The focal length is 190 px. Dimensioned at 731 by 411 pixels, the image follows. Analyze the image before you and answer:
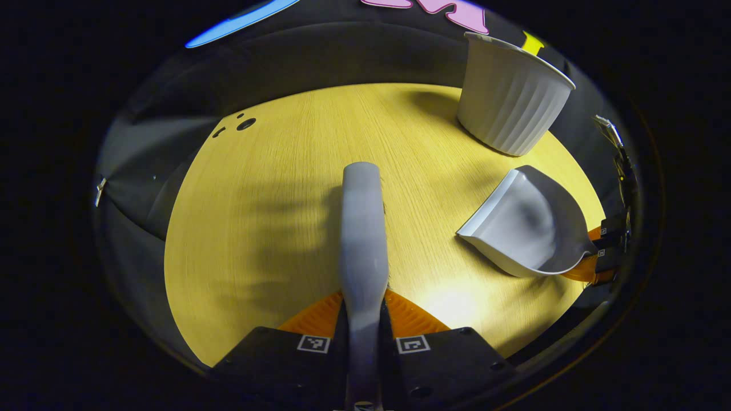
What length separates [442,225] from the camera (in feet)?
0.65

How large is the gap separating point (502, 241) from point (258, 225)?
305 millimetres

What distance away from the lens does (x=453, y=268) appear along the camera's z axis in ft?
0.57

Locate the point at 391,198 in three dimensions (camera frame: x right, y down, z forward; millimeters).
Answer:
(32, -16, 218)

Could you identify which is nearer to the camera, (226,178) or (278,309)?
(278,309)

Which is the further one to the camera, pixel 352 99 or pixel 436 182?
pixel 352 99

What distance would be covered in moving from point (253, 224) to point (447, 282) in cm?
24.2

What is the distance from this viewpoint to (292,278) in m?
0.17

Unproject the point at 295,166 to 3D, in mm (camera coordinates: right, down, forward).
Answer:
(-100, -72, 245)

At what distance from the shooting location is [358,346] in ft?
0.28

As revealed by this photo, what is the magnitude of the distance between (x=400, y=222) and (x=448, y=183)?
0.313 feet

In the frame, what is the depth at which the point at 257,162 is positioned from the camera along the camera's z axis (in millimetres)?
253

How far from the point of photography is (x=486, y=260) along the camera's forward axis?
17.6 cm

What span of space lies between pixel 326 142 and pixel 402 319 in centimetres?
27.6

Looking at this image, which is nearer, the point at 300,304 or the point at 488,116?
the point at 300,304

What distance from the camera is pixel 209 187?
0.23 m

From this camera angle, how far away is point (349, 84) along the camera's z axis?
38.5 centimetres

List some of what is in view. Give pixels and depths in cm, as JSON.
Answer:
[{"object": "bench", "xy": [274, 188], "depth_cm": 22.8}, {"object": "broom", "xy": [362, 228], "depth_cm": 12.4}]
